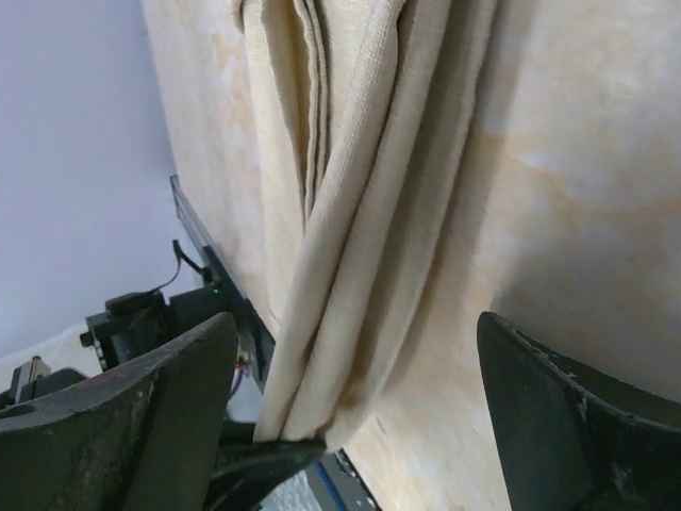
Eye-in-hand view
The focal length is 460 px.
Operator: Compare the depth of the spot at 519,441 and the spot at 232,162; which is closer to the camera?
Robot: The spot at 519,441.
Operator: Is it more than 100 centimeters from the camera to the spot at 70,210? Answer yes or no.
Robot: No.
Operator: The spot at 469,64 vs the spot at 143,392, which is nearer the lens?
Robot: The spot at 143,392.
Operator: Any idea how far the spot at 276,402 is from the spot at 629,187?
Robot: 16.0 centimeters.
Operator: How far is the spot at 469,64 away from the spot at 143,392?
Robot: 11.4 centimeters.
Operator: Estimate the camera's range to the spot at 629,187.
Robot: 9.6 centimeters.
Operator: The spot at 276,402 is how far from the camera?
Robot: 20.2 centimeters.
